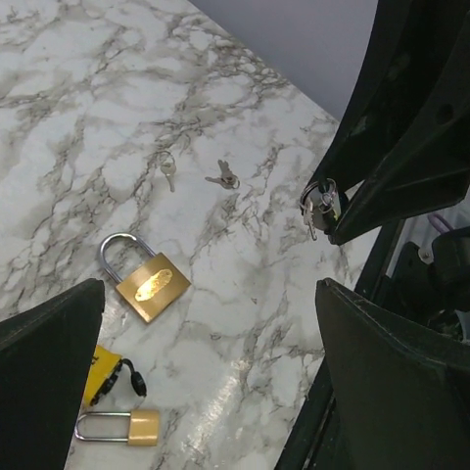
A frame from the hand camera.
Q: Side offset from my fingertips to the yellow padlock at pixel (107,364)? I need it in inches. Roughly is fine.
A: Something like 4 inches to the left.
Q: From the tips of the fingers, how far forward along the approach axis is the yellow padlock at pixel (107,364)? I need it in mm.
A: 51 millimeters.
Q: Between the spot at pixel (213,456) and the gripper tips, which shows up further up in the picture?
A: In the picture, the gripper tips appear further up.
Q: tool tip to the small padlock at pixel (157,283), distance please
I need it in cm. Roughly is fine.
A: Close to 27 centimeters.
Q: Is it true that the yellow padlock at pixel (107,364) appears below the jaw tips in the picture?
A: Yes.
